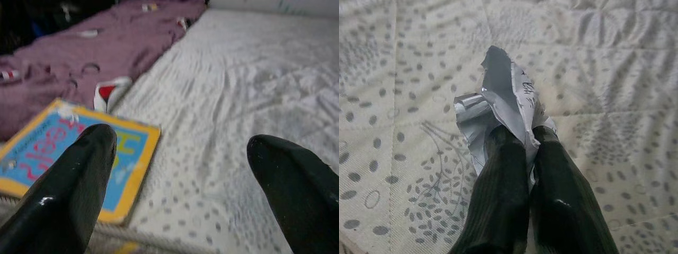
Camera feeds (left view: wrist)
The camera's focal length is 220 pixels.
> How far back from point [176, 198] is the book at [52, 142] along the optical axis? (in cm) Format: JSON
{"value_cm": 4.1}
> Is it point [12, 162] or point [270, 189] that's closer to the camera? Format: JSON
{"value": "point [270, 189]"}
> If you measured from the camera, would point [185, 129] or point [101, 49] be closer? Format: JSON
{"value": "point [185, 129]"}
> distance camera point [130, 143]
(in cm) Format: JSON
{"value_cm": 31.9}
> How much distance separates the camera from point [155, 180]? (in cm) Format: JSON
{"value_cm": 28.2}
